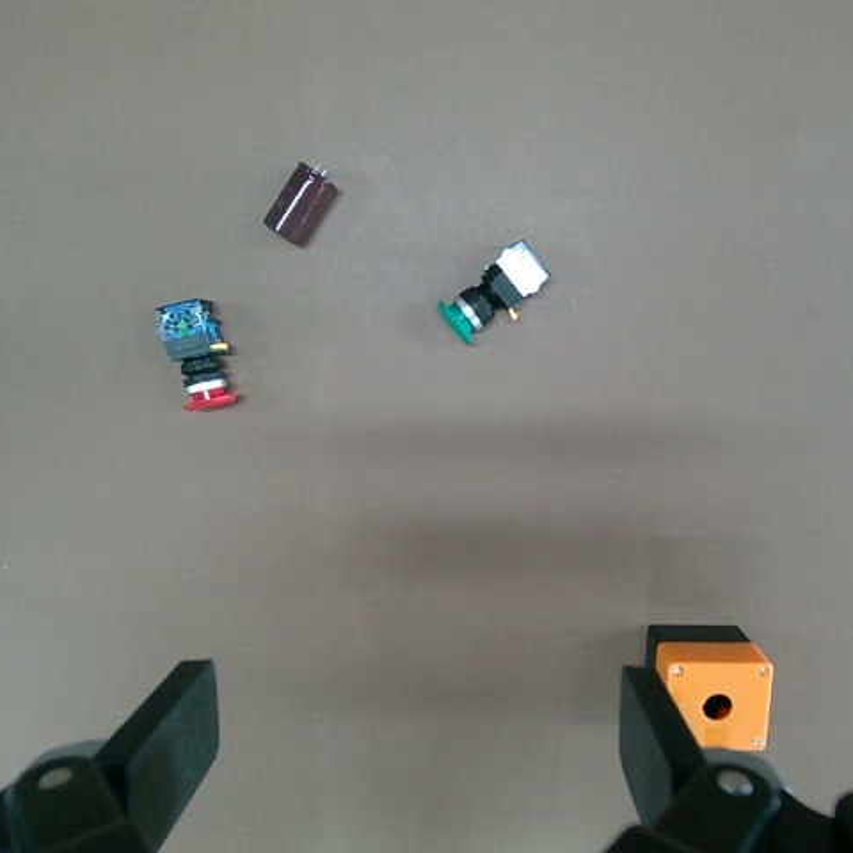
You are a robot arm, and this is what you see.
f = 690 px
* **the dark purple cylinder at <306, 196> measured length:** 5.3 centimeters
